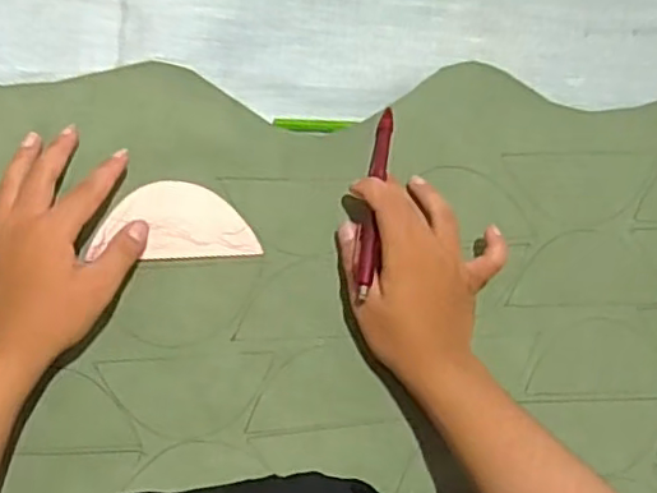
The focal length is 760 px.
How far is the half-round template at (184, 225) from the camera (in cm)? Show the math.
Edges: (86, 249), (263, 250)
Real size across the line of sight ≈ 11.8 cm
Size in pixels = √((263 − 86)² + (250 − 249)²) = 177 px
Depth = focal length × real size / size in pixels = 760 × 11.8 / 177 = 50.7 cm
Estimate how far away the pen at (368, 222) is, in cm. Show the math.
Edges: (386, 107), (363, 298)
Real size across the line of sight ≈ 12.7 cm
Size in pixels = √((386 − 363)² + (298 − 107)²) = 192 px
Depth = focal length × real size / size in pixels = 760 × 12.7 / 192 = 50.3 cm
